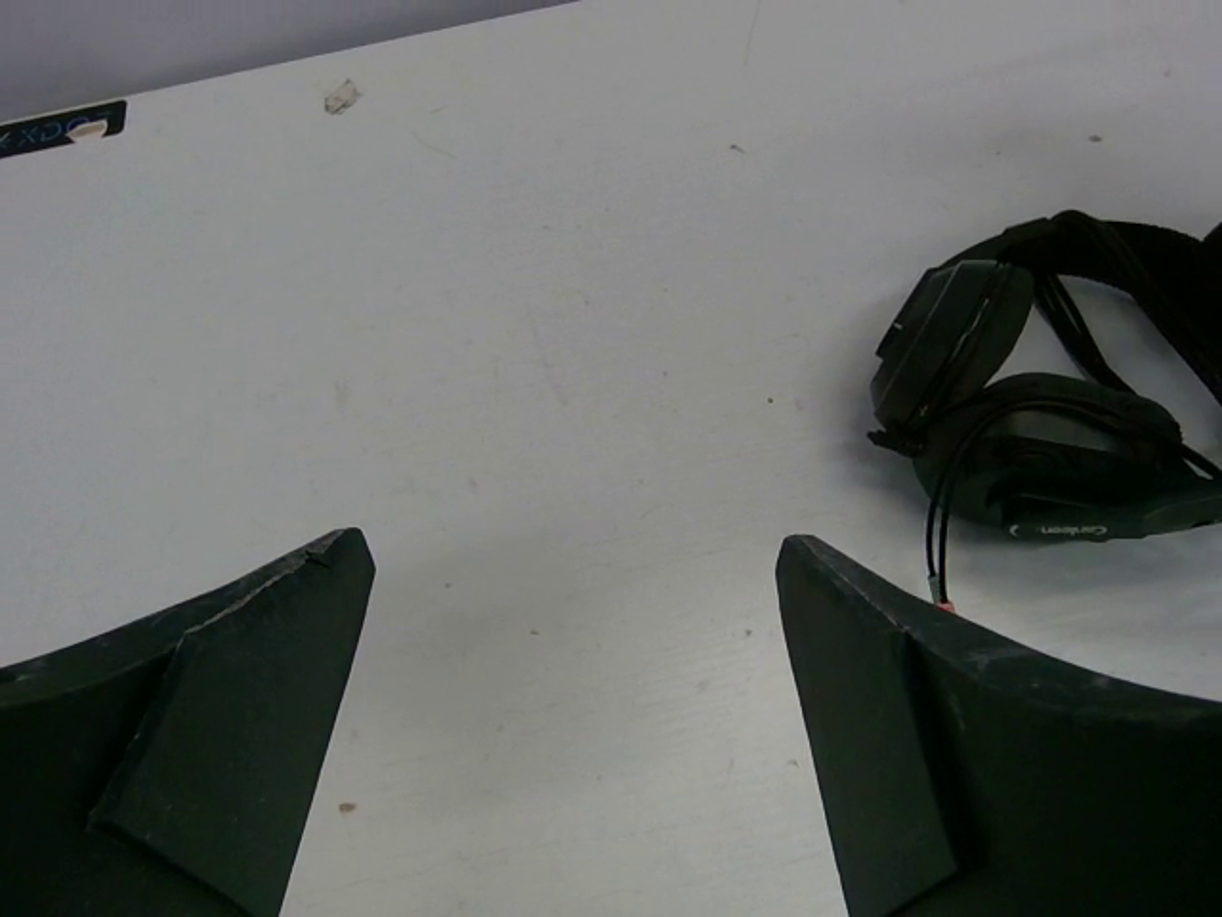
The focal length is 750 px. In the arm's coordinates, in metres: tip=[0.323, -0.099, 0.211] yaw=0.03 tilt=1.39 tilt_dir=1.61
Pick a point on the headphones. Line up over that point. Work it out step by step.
Headphones: at (1045, 457)
Where the gripper would land: (611, 723)
Gap right in the picture ≈ 0.172 m
Gap up in the picture ≈ 0.086 m
Picture right, in the arm's axes = (cos(yaw), sin(yaw)) = (cos(0.03), sin(0.03)) = (1.000, 0.030)
Picture up, in the arm's axes = (-sin(yaw), cos(yaw)) = (-0.030, 1.000)
Move = gap right · picture right + gap up · picture up = 0.172 · (1.000, 0.030) + 0.086 · (-0.030, 1.000) = (0.169, 0.091) m
Target = tip + move = (0.323, -0.099) + (0.169, 0.091) = (0.492, -0.008) m
Distance to move = √(0.169² + 0.091²) = 0.192 m
Lined up before the move (within 0.02 m)? 0.192 ≥ 0.02, so no
